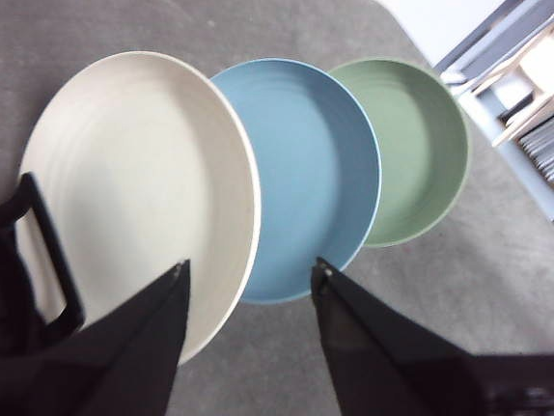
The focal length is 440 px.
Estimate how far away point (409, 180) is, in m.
0.47
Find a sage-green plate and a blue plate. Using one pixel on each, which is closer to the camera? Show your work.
Sage-green plate: pixel (411, 109), depth ≈ 47.3 cm
Blue plate: pixel (313, 138), depth ≈ 37.4 cm
Depths: 37.4 < 47.3
Closer to the camera: blue plate
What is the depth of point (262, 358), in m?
0.39
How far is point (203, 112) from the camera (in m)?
0.28
